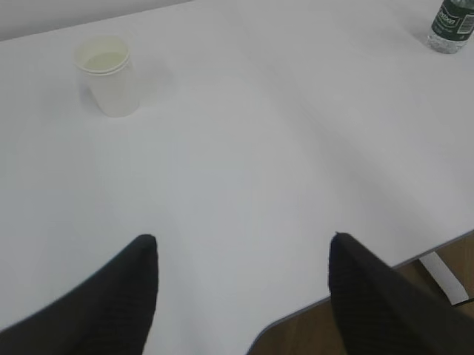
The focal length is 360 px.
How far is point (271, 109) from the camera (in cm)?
50.0
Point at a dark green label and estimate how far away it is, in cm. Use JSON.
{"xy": [453, 25], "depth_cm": 54.1}
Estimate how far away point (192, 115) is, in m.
0.494
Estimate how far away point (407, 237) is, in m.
0.385
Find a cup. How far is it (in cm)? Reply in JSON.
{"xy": [102, 57], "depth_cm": 47.2}
